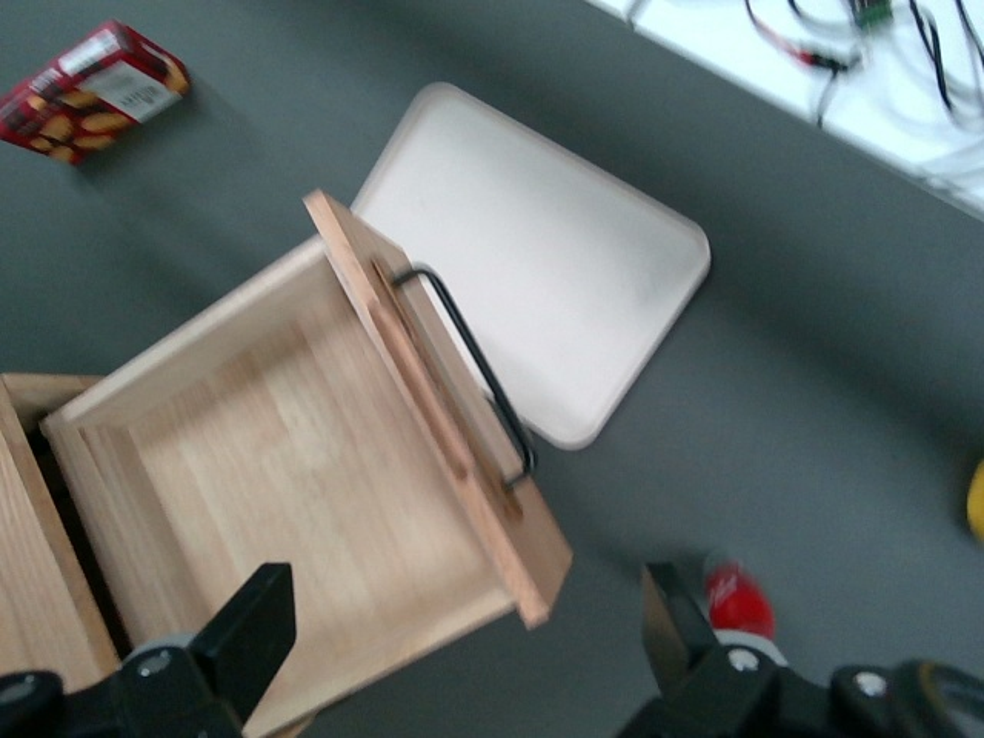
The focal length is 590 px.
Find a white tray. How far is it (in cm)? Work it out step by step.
Pixel: (569, 269)
Edge pixels: (368, 180), (653, 351)
Span in the image = √((653 - 368)² + (351 - 180)²) = 332 px
Actual span ≈ 37.8 cm
Depth = focal length × actual span / span in the image = 590 × 37.8 / 332 = 67.2 cm
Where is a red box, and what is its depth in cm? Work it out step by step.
Pixel: (111, 83)
Edge pixels: (59, 56), (116, 135)
Span in the image = √((116 - 59)² + (135 - 56)²) = 97 px
Actual span ≈ 11.2 cm
Depth = focal length × actual span / span in the image = 590 × 11.2 / 97 = 68.1 cm
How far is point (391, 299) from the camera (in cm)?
37.2
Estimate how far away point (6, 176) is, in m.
0.810
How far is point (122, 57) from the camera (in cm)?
65.2
